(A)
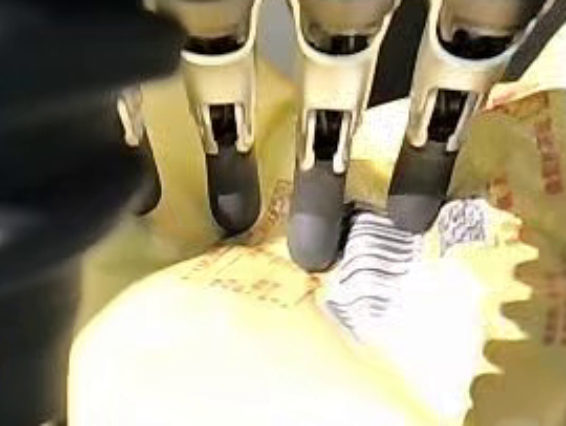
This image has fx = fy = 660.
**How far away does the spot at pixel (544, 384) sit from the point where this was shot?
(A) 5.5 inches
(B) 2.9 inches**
A

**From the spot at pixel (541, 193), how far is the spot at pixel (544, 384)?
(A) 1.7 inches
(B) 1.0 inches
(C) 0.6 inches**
A

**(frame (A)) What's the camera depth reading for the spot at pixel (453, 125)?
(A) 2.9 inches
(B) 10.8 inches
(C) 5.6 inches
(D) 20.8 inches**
C

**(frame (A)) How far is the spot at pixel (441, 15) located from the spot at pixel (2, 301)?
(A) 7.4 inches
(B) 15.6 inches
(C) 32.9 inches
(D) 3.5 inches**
D

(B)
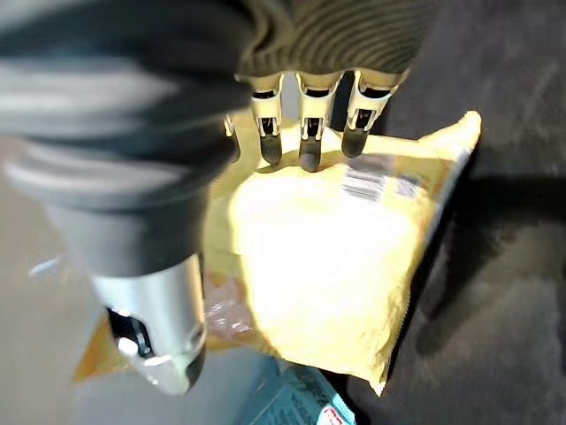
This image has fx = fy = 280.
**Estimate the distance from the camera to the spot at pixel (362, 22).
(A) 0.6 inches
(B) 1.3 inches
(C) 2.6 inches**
C

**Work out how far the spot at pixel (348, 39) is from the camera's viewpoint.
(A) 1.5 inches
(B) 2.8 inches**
B

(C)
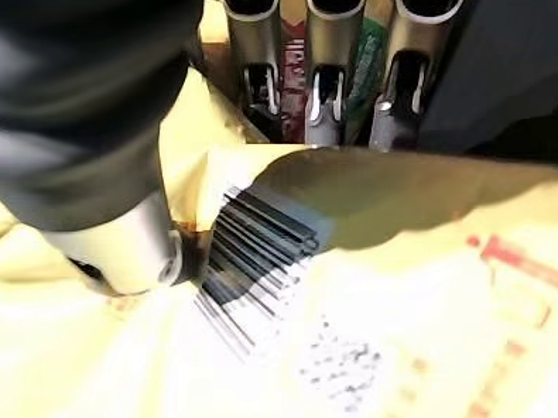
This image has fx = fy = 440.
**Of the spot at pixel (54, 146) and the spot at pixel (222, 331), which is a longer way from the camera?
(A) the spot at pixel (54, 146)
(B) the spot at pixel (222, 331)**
B

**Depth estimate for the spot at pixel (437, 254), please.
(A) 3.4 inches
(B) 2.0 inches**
A

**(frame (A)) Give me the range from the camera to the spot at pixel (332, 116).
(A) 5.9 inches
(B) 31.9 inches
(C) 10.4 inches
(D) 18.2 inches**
A

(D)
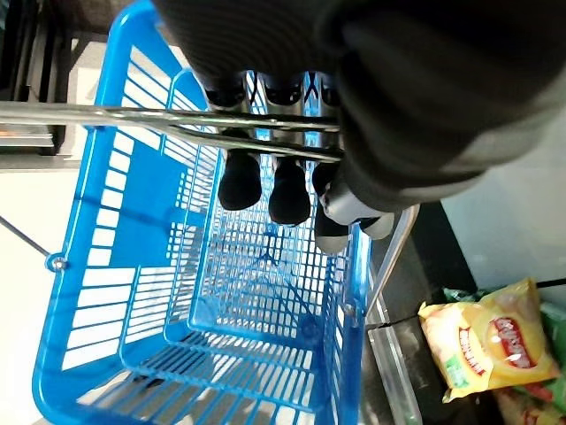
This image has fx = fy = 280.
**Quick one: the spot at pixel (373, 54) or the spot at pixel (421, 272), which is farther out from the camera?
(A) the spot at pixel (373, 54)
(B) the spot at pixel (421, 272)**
B

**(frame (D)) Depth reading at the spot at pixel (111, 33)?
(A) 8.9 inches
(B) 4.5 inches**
A

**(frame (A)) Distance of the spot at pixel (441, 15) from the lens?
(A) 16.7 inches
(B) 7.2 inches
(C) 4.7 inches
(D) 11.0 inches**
C

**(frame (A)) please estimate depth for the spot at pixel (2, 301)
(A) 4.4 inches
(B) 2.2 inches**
B

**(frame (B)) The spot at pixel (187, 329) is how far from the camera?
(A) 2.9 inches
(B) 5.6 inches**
A

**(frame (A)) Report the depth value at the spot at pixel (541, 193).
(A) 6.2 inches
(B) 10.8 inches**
A

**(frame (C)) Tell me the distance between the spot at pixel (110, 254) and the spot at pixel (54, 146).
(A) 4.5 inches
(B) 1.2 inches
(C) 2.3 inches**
B

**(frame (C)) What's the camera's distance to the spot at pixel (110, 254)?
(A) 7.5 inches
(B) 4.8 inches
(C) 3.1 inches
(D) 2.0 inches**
C

